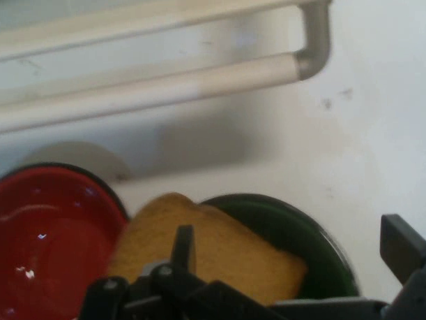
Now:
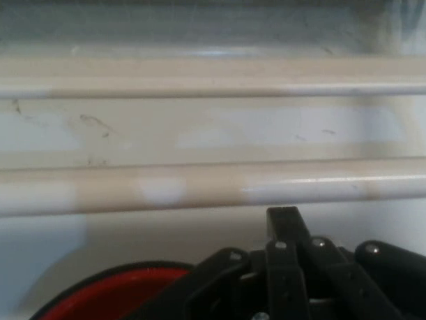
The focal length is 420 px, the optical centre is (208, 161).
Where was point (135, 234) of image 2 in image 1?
[58, 143]
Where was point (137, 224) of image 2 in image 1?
[59, 137]
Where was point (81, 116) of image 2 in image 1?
[19, 60]
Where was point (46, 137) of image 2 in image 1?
out of view
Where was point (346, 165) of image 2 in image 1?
[102, 91]
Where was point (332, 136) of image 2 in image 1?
[209, 47]
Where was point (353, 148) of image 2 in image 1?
[224, 55]
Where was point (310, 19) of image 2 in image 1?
out of view
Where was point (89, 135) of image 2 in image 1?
[25, 75]
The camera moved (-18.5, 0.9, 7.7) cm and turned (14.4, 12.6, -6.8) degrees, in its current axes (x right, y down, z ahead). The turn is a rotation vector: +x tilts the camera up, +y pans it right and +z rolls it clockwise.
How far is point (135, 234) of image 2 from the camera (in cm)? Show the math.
In image 1: (58, 143)
Lens distortion: small
Without the rotation = (58, 143) rotated by (-14.4, -12.6, 6.8) degrees = (-64, 228)
Shift in x = -64 − 135 = -199 px
Pixels from centre = -64 − 208 = -272 px
Depth = (focal length × move right − pixels from centre × move ahead) / shift = (420 × (-18.5) − (-272) × 7.7) / (-199) = (-7770 − (-2094.4)) / (-199) = -5675.6 / (-199) = 28.5 cm
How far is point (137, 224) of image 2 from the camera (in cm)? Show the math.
In image 1: (59, 137)
Lens distortion: small
Without the rotation = (59, 137) rotated by (-14.4, -12.6, 6.8) degrees = (-61, 221)
Shift in x = -61 − 137 = -198 px
Pixels from centre = -61 − 208 = -269 px
Depth = (focal length × move right − pixels from centre × move ahead) / shift = (420 × (-18.5) − (-269) × 7.7) / (-198) = (-7770 − (-2071.3)) / (-198) = -5698.7 / (-198) = 28.8 cm
